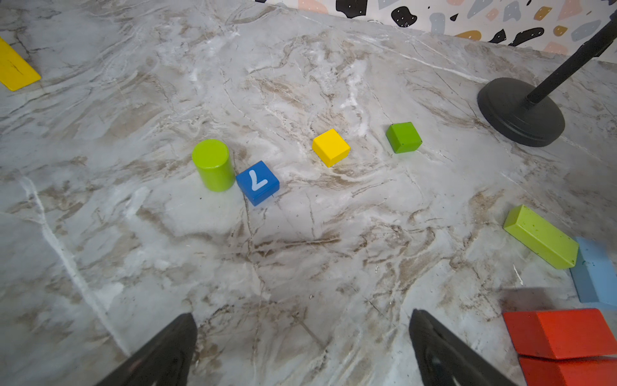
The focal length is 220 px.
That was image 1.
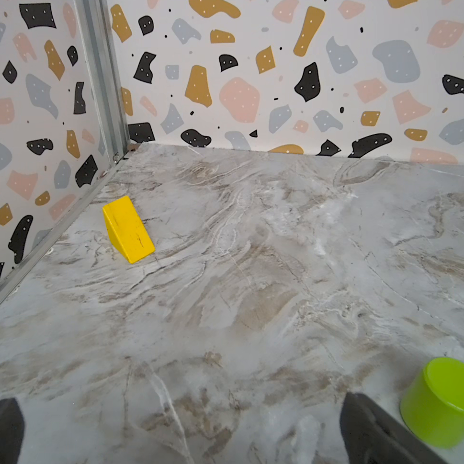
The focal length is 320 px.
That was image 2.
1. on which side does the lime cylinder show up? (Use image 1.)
left
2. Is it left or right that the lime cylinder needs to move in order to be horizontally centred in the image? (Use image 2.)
left
